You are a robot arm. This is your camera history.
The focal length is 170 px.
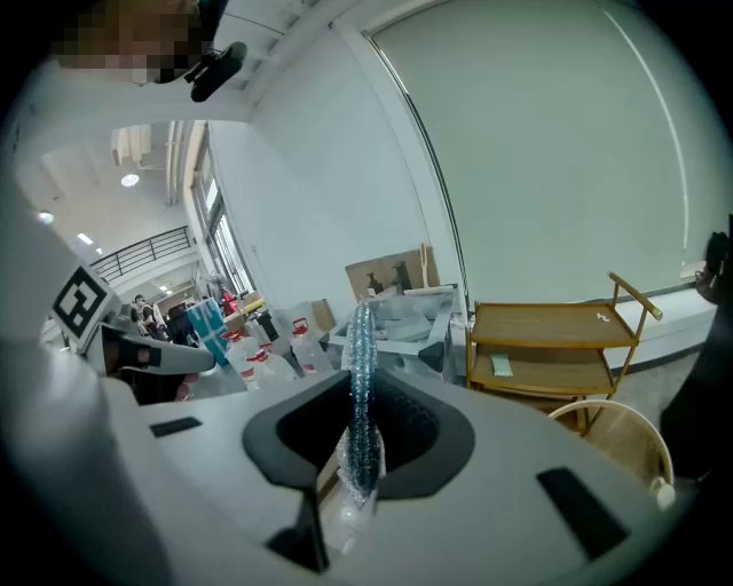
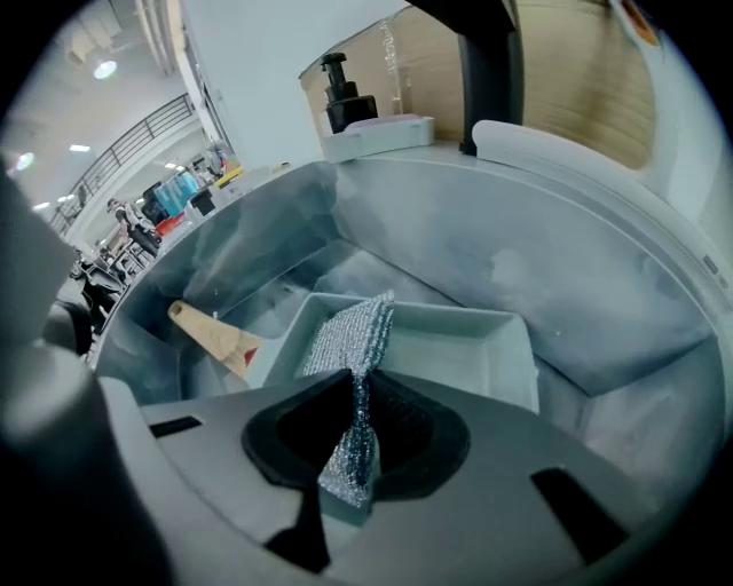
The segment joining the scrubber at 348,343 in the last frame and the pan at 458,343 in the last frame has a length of 0.10 meters.
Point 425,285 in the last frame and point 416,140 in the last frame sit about 0.16 meters from each other.
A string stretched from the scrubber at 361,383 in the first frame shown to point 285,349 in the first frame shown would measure 1.61 meters.
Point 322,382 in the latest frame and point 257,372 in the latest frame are 0.08 meters apart.
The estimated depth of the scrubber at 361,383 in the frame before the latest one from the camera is 0.10 meters.
